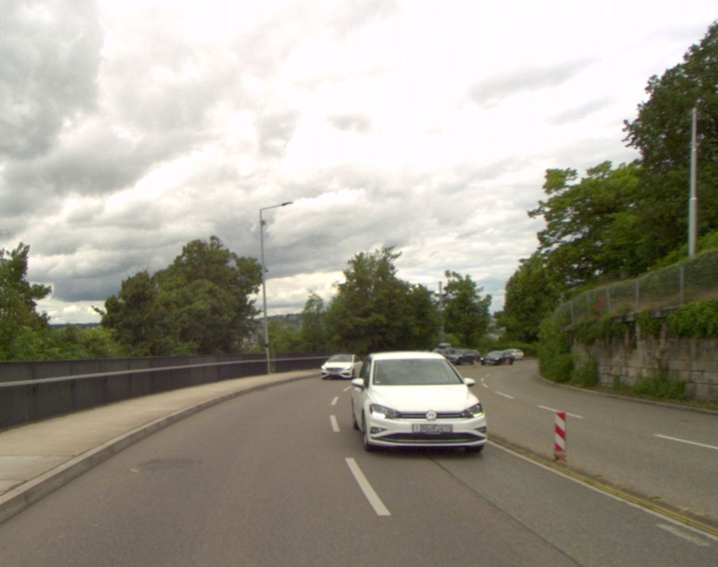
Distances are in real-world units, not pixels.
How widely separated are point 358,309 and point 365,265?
12.1 metres

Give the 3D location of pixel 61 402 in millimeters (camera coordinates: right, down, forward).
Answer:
(-6915, 2660, 11880)

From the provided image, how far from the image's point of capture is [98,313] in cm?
2502

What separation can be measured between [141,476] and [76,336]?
1242 centimetres

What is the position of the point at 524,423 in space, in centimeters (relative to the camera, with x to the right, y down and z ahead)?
(366, 333, 1424)

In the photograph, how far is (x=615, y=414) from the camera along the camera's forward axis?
16.3 metres

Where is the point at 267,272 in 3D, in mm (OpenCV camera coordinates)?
(-6484, -731, 38079)

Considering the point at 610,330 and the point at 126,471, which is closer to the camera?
the point at 126,471

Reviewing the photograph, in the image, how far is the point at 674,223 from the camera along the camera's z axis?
3038 cm

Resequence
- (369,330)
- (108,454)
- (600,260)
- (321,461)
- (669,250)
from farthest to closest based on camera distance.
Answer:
(369,330)
(600,260)
(669,250)
(321,461)
(108,454)

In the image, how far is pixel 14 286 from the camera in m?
16.1

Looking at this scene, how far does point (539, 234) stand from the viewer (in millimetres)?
44502

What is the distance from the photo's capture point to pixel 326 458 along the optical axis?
9100 mm

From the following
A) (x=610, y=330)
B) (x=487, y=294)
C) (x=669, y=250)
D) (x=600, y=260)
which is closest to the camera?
(x=610, y=330)

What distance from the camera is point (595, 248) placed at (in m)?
43.1

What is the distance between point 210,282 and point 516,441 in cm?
2669

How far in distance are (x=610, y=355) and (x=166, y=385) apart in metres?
16.0

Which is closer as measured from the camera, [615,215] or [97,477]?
[97,477]

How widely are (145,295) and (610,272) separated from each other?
31344 mm

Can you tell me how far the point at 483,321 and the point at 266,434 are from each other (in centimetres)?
6838

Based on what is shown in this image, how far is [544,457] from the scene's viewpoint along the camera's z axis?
9599mm

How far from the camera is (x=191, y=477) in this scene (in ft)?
23.9

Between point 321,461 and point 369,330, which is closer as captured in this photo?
point 321,461
